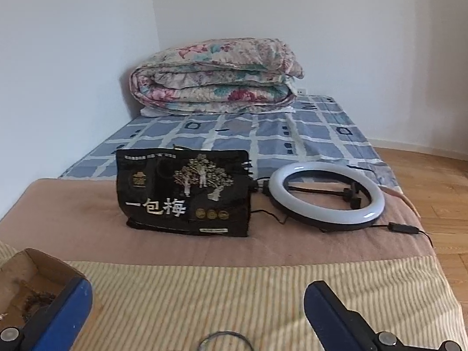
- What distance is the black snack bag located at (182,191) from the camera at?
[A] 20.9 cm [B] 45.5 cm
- B
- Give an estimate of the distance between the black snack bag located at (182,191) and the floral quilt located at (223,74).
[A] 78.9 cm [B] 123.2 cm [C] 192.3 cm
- A
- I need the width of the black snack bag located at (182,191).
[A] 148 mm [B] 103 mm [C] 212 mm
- A
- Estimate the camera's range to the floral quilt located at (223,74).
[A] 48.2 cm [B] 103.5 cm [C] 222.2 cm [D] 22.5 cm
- B
